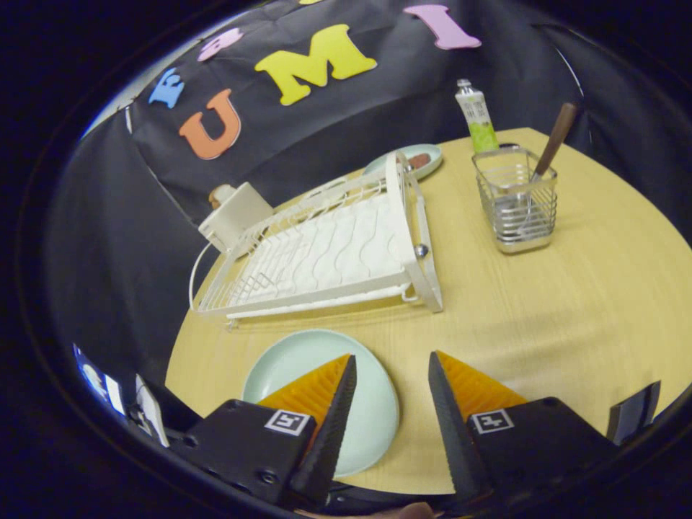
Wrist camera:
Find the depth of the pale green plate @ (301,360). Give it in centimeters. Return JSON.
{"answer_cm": 25.7}

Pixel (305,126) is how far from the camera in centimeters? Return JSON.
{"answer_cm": 68.0}

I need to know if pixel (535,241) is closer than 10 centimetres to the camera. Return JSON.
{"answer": false}

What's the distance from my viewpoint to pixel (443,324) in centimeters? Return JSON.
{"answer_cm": 20.7}

